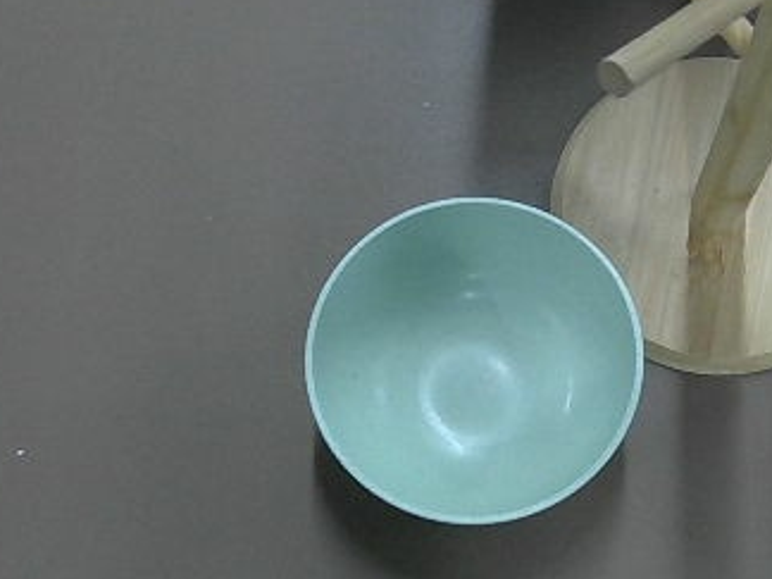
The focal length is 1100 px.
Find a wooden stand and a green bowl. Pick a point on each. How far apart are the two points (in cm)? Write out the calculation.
Wooden stand: pixel (723, 179), depth ≈ 43.7 cm
Green bowl: pixel (475, 334), depth ≈ 47.9 cm
Offset in the image plane ≈ 11.6 cm
Depth offset = 47.9 − 43.7 = 4.2 cm
Total distance = √(offset in the image plane² + depth offset²) = √(11.6² + 4.2²) = 12.3 cm
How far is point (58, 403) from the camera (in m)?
0.492
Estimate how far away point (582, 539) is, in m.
0.472
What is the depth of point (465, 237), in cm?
46.0
